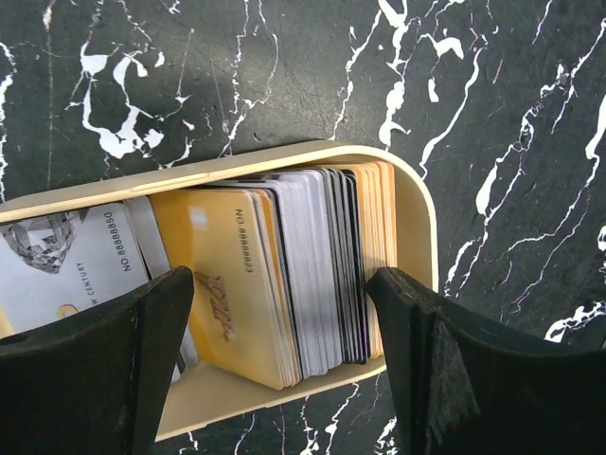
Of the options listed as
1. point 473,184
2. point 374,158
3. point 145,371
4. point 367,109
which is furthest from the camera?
point 473,184

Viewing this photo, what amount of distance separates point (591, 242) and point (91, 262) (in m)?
0.279

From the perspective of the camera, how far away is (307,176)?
0.129 metres

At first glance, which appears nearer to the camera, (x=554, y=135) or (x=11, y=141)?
(x=11, y=141)

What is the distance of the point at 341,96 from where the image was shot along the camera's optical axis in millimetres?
167

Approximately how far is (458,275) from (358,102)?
0.115m

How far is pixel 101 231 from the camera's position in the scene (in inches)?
5.54

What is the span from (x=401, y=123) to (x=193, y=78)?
3.80 inches

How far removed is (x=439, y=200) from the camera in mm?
196

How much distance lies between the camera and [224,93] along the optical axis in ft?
0.510

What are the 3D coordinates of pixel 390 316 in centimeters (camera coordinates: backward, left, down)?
(-12.5, -2.9, 2.9)

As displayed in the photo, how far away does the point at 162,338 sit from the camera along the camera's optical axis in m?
0.112

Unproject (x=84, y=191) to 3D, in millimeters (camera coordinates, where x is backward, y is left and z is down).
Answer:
(-129, 77, -14)

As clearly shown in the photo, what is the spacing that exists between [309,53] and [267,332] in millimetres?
117

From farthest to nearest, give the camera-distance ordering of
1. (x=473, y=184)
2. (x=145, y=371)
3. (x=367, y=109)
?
(x=473, y=184), (x=367, y=109), (x=145, y=371)

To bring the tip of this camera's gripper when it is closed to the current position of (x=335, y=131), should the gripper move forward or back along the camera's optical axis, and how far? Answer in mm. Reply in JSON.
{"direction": "forward", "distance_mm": 23}

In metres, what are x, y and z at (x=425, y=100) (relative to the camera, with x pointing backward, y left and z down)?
(-0.178, -0.058, -0.062)

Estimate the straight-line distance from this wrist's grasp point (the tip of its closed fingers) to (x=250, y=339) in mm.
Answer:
30

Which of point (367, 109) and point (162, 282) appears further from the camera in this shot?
point (367, 109)

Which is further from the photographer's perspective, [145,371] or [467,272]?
[467,272]

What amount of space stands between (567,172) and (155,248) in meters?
0.224

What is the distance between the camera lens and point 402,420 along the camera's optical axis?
0.112m

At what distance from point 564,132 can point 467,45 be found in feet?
0.259

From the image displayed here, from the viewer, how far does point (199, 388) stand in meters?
0.167

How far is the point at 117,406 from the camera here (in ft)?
0.275

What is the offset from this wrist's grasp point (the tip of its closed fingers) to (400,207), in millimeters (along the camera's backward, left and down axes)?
(-5, -48, -27)

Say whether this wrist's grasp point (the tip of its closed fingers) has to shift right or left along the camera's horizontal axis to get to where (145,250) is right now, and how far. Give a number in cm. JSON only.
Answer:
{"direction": "left", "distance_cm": 5.6}
